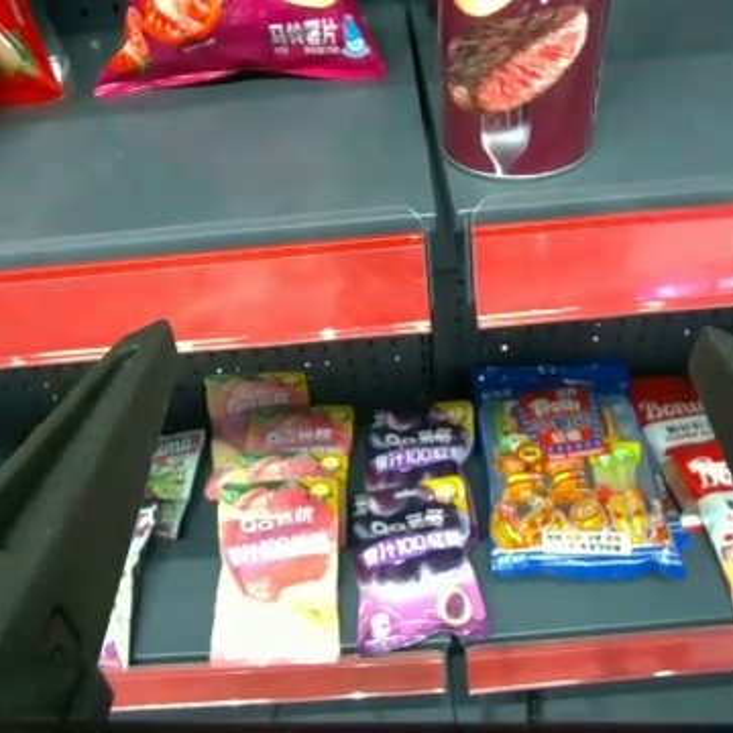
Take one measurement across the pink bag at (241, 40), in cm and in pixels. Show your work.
True size ~ 13.9 cm
Opposite edges: (122, 48), (368, 32)
Apparent size = sqrt((368 - 122)**2 + (48 - 32)**2) = 247 px
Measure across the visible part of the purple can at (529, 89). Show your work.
True size ~ 6.0 cm
Opposite edges: (444, 89), (597, 89)
Apparent size = 597 - 444 = 153 px
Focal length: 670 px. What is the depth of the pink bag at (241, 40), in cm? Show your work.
Depth = focal length * true size / apparent size = 670 * 13.9 / 247 = 37.7 cm
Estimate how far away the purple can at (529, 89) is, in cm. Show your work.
Depth = focal length * true size / apparent size = 670 * 6.0 / 153 = 26.3 cm
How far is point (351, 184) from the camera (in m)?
0.284
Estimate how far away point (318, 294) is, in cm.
26.1
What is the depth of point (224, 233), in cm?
25.9
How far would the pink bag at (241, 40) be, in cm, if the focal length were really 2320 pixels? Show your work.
Depth = focal length * true size / apparent size = 2320 * 13.9 / 247 = 130.6 cm
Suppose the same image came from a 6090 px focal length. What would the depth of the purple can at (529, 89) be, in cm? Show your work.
Depth = focal length * true size / apparent size = 6090 * 6.0 / 153 = 238.8 cm
